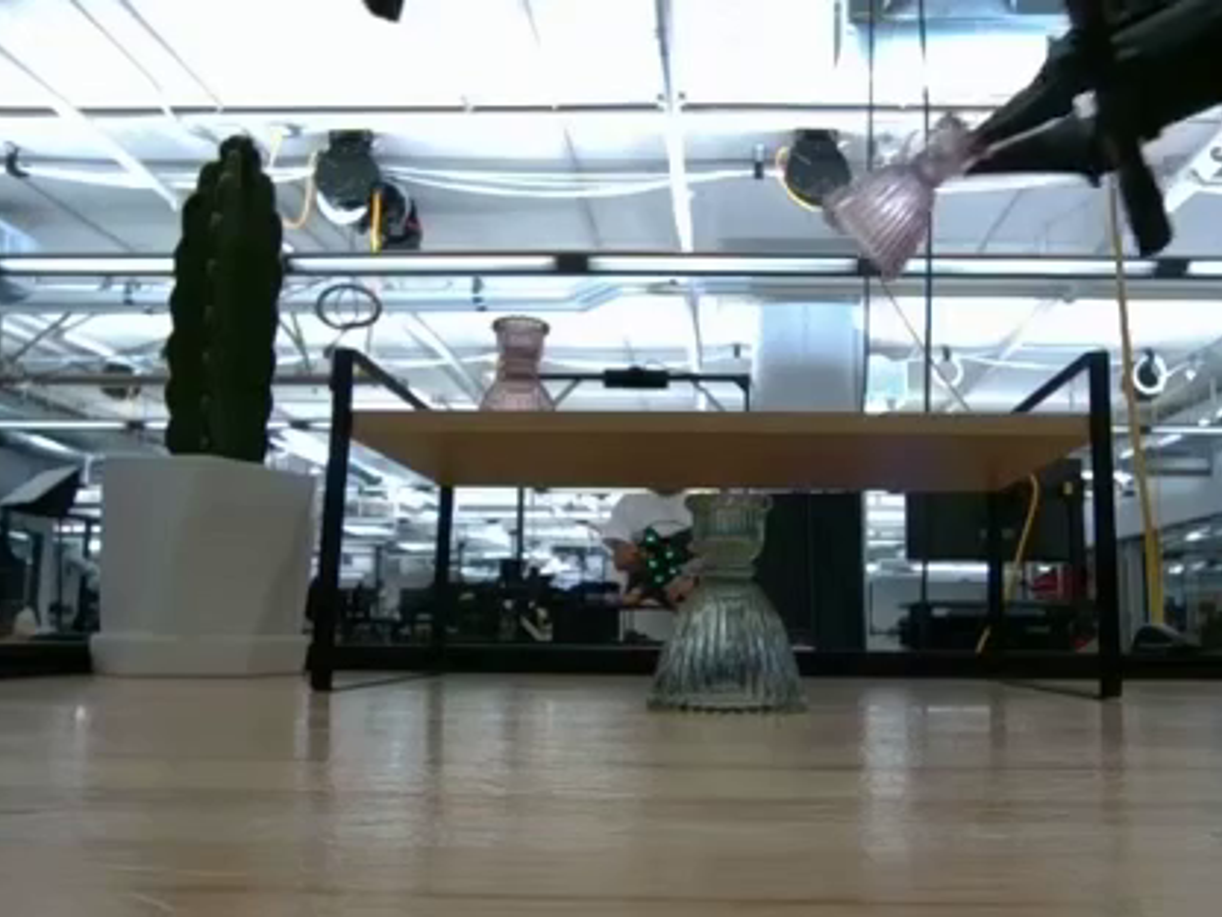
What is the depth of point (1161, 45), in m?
0.49
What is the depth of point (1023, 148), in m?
0.54
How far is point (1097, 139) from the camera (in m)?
0.53
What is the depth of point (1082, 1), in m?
0.48
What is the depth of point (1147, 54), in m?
0.49
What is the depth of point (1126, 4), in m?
0.54
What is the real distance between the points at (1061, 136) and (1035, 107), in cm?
2.5
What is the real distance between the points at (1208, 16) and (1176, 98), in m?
0.04
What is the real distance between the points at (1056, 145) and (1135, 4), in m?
0.09
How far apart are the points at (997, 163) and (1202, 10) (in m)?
0.12
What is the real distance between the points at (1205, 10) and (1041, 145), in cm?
9.6
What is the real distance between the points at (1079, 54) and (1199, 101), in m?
0.07
